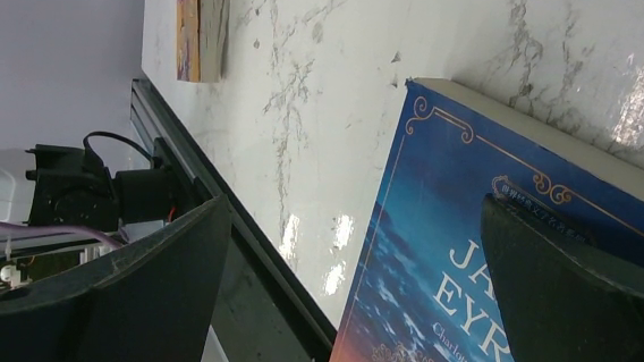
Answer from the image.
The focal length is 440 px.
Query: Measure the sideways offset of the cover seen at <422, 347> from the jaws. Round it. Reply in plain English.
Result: Taken left-right from the claw, the cover seen at <422, 347> is located 1in to the right.
